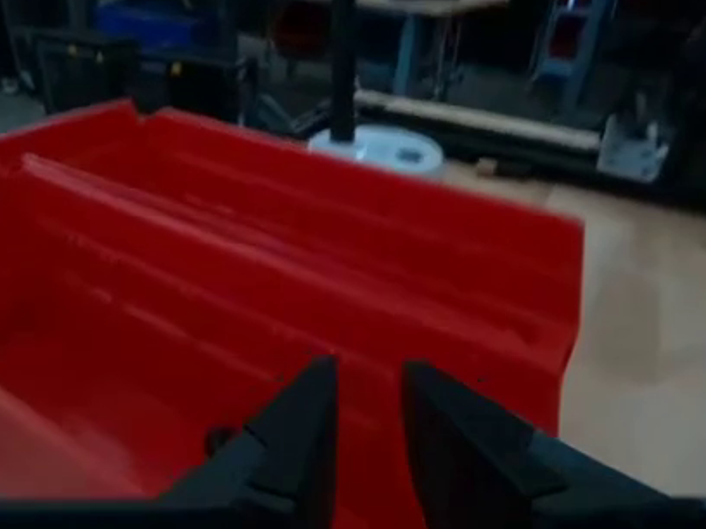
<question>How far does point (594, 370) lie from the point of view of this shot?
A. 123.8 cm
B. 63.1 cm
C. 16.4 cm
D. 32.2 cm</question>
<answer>D</answer>
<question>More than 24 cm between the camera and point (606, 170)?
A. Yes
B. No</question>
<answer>A</answer>
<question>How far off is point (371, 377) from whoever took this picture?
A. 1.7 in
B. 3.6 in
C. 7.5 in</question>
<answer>C</answer>
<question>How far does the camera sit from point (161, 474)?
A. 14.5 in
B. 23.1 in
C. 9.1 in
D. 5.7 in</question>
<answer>C</answer>
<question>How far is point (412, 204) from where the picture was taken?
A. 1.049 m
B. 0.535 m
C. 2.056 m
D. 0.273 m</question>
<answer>D</answer>
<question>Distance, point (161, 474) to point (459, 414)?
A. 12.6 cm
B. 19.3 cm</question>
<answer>B</answer>
